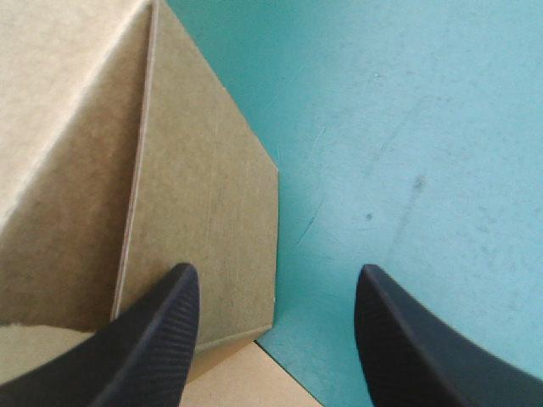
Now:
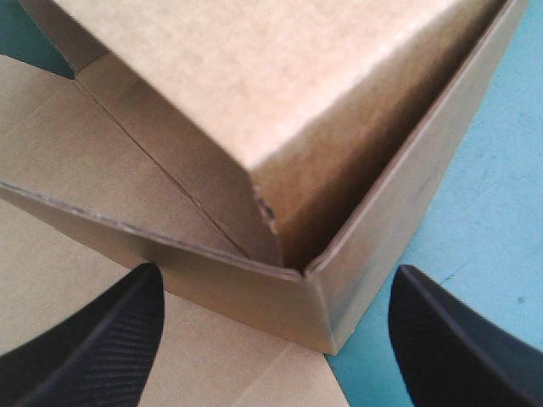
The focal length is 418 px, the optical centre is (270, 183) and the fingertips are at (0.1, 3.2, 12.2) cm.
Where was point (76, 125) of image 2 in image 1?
out of view
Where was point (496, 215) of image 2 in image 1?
[332, 154]
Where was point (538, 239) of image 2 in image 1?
[368, 161]
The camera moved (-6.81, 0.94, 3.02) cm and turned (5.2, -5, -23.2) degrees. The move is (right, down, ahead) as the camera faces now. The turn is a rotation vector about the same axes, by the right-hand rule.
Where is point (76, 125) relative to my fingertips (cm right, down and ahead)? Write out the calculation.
Match in image 1: out of view, so can't triangulate
Estimated depth ≈ 31.6 cm
Right of the camera ≈ -14.5 cm
Down from the camera ≈ -4.3 cm
From the fingertips = (right, down, depth) - fingertips = (-14.5, -4.3, 31.6) - (0.1, 3.2, 12.2) = (-14.6, -7.5, 19.4) cm
Between the fingers? no
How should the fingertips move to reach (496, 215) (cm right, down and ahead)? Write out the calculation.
Match in image 1: (332, 154)
Lens distortion: small
Corrected for the turn = (332, 154) rotated by (-5.2, 5, 23.2) degrees = (368, 225)
Disparity in x = 368 - 496 = -128 px
Pixels from centre = 368 - 270 = 98 px
Depth = (focal length × move right - pixels from centre × move ahead) / disparity = (418 × (-6.81) - 98 × 3.02) / (-128) = (-2846.58 - 295.96) / (-128) = -3142.54 / (-128) = 24.6 cm
Right of the camera ≈ 13.1 cm
Down from the camera ≈ 1.9 cm
From the fingertips = (right, down, depth) - fingertips = (13.1, 1.9, 24.6) - (0.1, 3.2, 12.2) = (13.0, -1.3, 12.4) cm
Between the fingers? no
